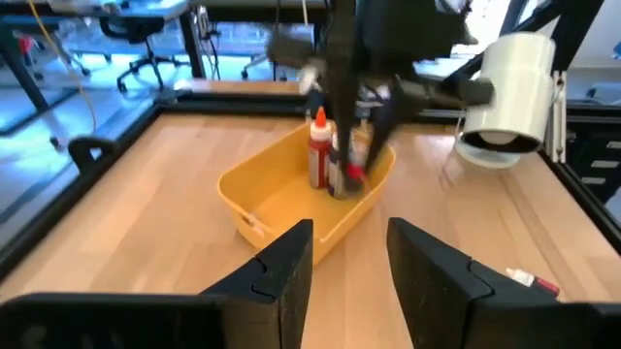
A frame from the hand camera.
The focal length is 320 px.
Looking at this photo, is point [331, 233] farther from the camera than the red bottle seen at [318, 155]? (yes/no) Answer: no
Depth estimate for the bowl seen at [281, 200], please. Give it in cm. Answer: 44.1 centimeters
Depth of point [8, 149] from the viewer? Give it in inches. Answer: 76.4 inches
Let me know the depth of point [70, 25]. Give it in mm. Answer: 2907 millimeters
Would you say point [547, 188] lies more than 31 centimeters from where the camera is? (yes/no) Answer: yes
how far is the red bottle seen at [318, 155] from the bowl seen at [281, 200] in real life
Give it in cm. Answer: 8.2 centimeters
